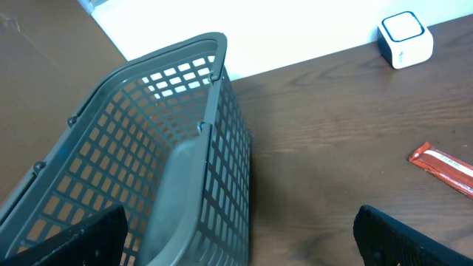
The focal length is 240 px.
**Question:** Fingertips: closer than 60 cm to the reddish packet at (451, 170)?
**Answer:** yes

